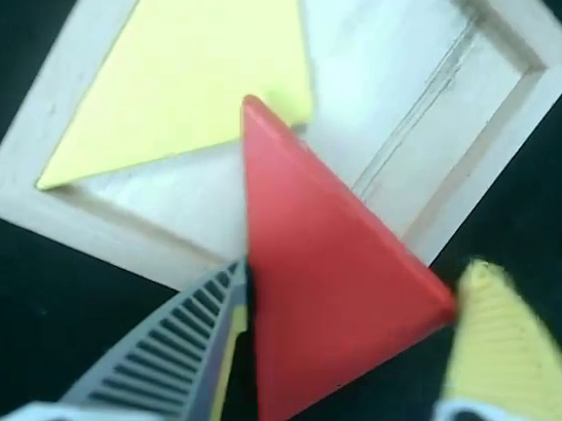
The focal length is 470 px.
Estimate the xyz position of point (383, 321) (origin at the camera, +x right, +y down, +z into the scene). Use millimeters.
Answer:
(26, 28, 118)

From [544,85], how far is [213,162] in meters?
0.10

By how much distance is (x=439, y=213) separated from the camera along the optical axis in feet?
0.49

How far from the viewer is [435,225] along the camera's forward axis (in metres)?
0.15

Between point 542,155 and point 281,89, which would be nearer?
point 281,89

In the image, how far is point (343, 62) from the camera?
12.7 centimetres

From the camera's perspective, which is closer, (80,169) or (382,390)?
(80,169)

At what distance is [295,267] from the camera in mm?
123

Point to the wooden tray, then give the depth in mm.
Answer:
(541, 61), 140 mm

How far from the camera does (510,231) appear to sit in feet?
0.56

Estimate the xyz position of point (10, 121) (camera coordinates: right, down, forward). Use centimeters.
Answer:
(-6.4, -2.1, 11.0)

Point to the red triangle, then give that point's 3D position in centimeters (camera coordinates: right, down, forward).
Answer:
[323,319], at (1.1, 2.9, 12.6)

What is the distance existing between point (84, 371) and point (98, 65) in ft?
0.29

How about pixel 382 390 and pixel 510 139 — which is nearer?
pixel 510 139

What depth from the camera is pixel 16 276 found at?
12.2 cm

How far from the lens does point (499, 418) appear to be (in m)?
0.07

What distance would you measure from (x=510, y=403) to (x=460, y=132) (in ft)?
0.29

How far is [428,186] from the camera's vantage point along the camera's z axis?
0.491 feet

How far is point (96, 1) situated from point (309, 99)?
0.178 ft
